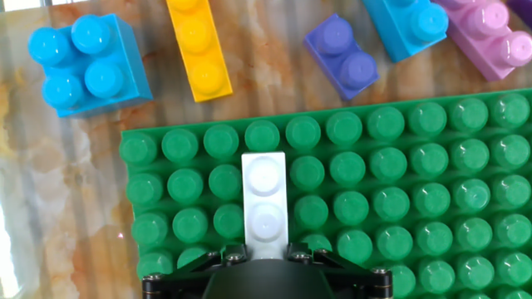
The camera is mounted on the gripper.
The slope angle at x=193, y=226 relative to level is 4 deg.
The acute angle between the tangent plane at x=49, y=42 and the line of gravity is 87 deg.
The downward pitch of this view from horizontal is 86 deg.
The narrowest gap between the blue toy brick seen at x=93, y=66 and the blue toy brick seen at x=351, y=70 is 12.8 centimetres.
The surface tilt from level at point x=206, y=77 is 2 deg.
